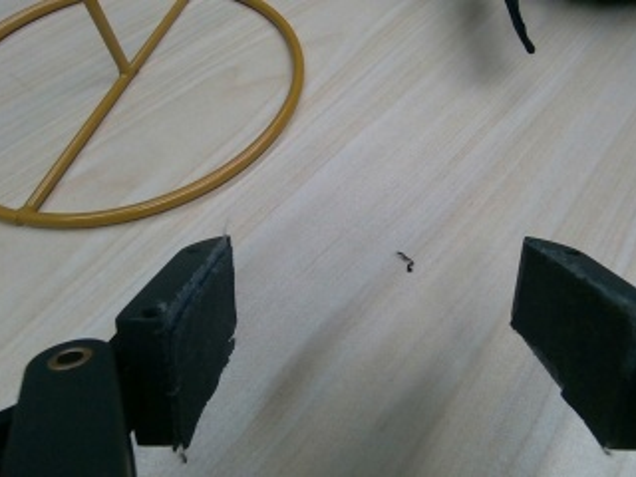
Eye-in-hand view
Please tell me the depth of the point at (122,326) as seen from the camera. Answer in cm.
The camera is separated from the point at (122,326) by 6.7 cm.

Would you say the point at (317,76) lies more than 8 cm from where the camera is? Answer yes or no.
Yes.

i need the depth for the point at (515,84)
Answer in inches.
The range from the camera to the point at (515,84) is 7.4 in.

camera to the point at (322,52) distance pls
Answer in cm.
From where the picture was taken, the point at (322,52) is about 20.5 cm away.

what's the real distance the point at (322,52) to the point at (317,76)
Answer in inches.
The straight-line distance between the point at (322,52) and the point at (317,76) is 0.7 in.

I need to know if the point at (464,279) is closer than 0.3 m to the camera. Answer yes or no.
Yes.

